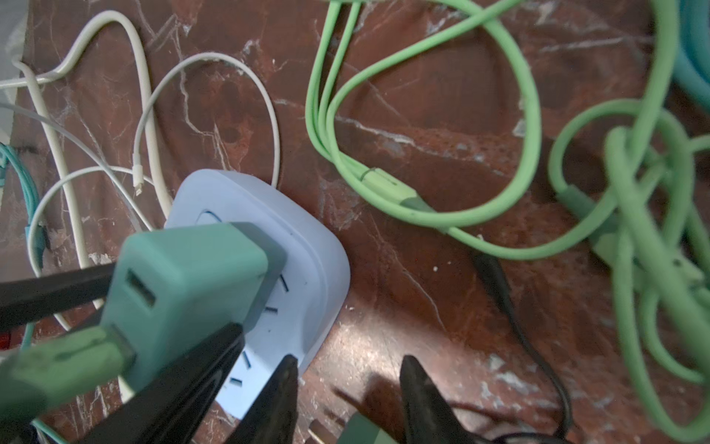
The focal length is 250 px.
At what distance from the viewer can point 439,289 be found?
0.112 m

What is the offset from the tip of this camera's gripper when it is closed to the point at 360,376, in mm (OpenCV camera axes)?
(9, 23, 34)

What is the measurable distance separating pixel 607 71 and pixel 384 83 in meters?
0.080

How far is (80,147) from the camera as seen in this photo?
0.218m

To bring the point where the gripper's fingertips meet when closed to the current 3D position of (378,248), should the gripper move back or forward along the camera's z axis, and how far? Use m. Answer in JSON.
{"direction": "forward", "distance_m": 0.028}

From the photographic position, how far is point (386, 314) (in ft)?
0.401

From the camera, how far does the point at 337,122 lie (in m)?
0.127

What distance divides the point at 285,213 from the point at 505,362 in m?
0.109

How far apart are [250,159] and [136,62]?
12.3 centimetres

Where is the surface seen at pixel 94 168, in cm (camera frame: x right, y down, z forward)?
(-20.3, -4.2, 20.2)

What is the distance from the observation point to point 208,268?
0.225 ft

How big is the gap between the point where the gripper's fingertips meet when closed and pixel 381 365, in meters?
0.038

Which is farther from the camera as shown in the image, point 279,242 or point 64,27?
point 64,27

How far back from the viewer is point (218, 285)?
7.0 cm

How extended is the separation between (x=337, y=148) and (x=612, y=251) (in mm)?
107

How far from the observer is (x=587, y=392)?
93 mm

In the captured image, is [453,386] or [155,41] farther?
[155,41]

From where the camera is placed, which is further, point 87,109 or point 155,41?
point 87,109

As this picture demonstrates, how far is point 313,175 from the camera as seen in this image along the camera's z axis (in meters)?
0.134

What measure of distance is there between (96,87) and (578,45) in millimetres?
319

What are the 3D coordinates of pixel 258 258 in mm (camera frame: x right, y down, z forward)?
(-30, 11, 85)

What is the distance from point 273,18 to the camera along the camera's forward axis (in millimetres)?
140

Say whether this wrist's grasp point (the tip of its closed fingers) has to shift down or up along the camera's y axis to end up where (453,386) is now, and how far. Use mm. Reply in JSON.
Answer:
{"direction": "down", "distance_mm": 18}

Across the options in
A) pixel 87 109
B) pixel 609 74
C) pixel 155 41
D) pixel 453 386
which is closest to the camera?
pixel 609 74

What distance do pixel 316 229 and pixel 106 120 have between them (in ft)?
0.726

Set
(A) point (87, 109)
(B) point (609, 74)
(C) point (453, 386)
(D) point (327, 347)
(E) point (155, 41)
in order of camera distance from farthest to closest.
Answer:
(A) point (87, 109), (E) point (155, 41), (D) point (327, 347), (C) point (453, 386), (B) point (609, 74)

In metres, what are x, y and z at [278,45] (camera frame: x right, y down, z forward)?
(-0.037, -0.092, 0.139)
